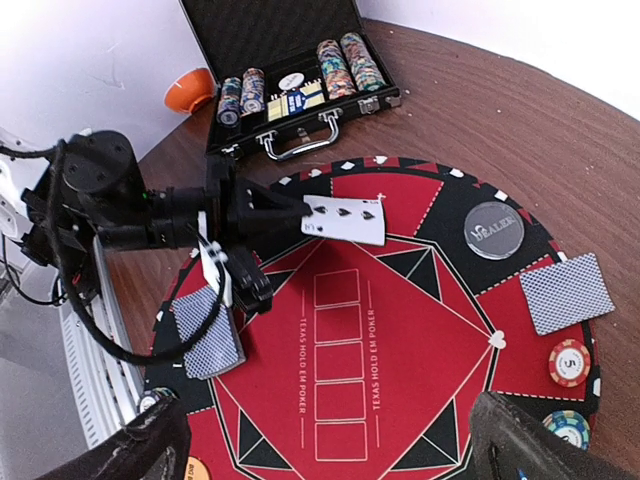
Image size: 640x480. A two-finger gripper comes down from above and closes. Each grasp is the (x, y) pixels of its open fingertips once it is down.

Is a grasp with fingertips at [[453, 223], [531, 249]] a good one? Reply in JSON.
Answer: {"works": true}

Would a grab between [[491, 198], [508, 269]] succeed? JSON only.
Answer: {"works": true}

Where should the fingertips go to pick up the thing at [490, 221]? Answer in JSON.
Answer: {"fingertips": [[495, 198], [496, 270]]}

